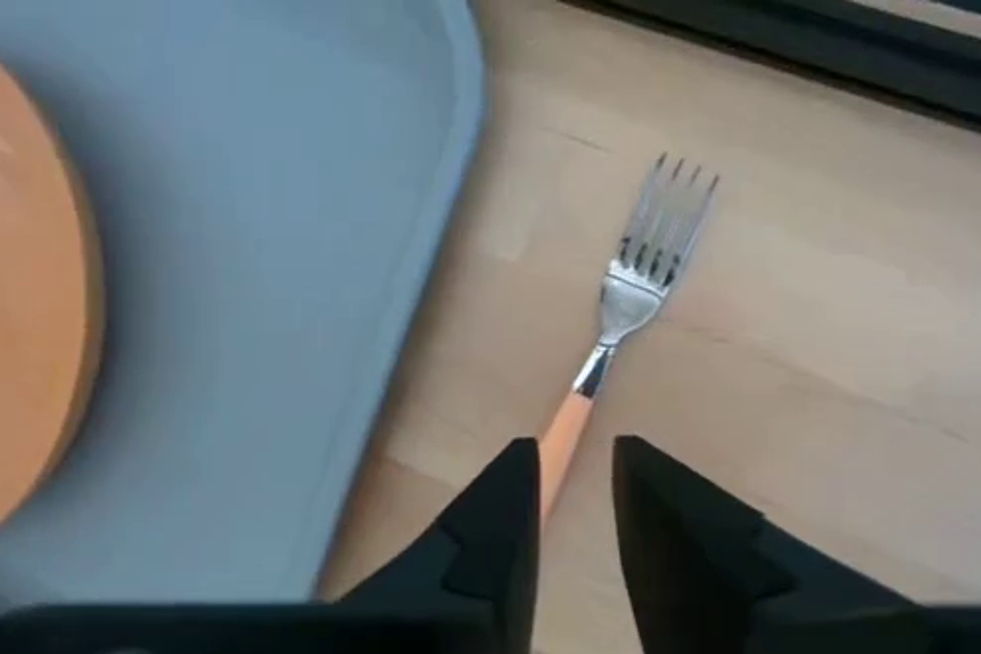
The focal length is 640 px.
Would the tan-orange handle at column 557, row 446 have a bigger row number than the fork at column 658, row 239 in an image array where row 0 is the top?
yes
Which half of the photo could be discarded by mistake without losing the fork at column 658, row 239, right or left?
left
